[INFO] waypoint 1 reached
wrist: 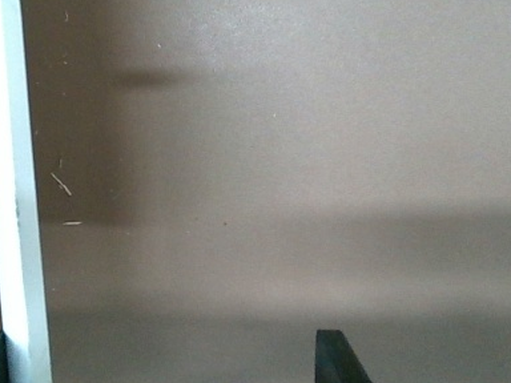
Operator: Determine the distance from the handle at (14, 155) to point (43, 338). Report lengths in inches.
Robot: They're about 2.2 inches apart.
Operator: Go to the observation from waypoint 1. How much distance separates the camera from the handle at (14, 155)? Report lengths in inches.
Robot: I'd estimate 5.2 inches.
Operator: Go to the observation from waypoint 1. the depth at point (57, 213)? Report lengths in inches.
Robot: 11.3 inches.
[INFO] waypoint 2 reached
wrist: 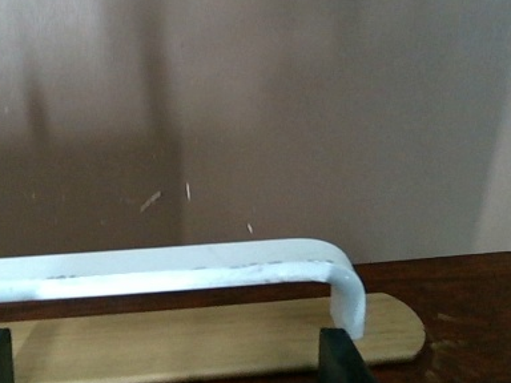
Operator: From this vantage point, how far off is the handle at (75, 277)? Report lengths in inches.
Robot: Depth: 5.8 inches.
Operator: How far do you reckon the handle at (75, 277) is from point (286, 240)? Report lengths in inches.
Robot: Approximately 2.6 inches.
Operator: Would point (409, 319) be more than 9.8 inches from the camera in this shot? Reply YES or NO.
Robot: NO
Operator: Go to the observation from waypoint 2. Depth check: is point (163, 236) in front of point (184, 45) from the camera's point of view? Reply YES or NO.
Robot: NO
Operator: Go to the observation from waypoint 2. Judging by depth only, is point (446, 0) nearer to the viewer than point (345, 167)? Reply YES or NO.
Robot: YES
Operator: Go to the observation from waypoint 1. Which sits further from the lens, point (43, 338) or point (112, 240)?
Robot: Point (112, 240) is the more distant one.
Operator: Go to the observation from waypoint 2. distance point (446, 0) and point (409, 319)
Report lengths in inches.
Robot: About 6.8 inches apart.
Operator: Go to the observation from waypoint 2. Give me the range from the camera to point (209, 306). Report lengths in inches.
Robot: I'd estimate 7.5 inches.
